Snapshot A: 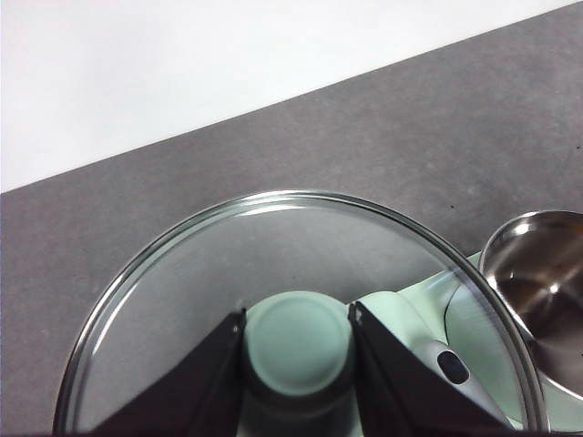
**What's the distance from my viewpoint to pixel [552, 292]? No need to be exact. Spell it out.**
Three hundred eighty-nine millimetres.

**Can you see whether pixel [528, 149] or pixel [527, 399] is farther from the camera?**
Pixel [528, 149].

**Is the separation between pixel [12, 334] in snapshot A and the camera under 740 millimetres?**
Yes.

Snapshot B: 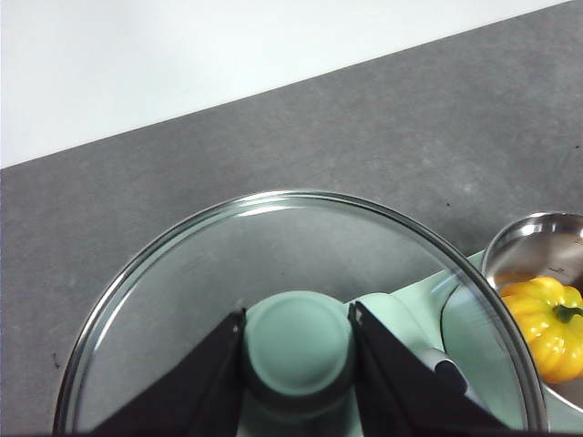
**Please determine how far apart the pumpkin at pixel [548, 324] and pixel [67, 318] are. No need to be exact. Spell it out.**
Four hundred thirty-four millimetres.

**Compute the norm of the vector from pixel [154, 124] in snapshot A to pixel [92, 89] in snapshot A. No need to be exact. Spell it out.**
Ninety-five millimetres.

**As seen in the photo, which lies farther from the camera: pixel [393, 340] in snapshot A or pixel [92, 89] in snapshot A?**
Pixel [92, 89] in snapshot A.

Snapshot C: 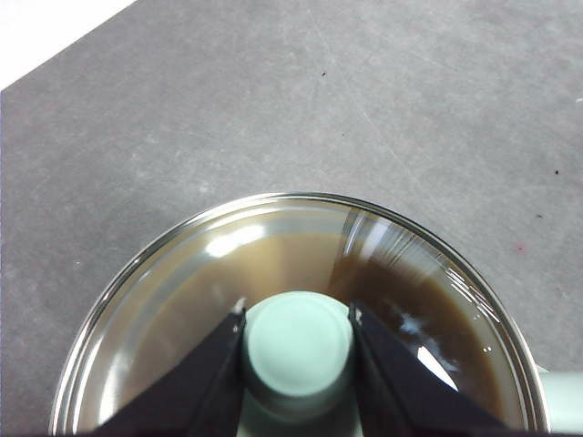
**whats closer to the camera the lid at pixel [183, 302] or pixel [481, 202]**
The lid at pixel [183, 302].

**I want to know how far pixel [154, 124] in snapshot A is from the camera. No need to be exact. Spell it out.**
Five hundred eighty-one millimetres.

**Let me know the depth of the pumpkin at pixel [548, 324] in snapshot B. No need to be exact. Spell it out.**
Three hundred fourteen millimetres.

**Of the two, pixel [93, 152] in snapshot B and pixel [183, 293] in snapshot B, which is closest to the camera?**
Pixel [183, 293] in snapshot B.

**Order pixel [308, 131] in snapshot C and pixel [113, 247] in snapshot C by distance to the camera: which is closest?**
Pixel [113, 247] in snapshot C.

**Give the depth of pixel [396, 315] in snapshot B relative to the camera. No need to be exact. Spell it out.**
Three hundred seventeen millimetres.

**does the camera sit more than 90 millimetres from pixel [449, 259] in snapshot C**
Yes.

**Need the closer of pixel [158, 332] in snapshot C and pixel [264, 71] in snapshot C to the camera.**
Pixel [158, 332] in snapshot C.

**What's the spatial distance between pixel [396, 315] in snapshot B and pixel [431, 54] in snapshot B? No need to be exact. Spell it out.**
Five hundred twenty-five millimetres.

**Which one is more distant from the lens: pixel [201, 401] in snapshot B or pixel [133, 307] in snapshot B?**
Pixel [133, 307] in snapshot B.

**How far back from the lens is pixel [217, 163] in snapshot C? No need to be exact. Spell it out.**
Three hundred eighty-six millimetres.

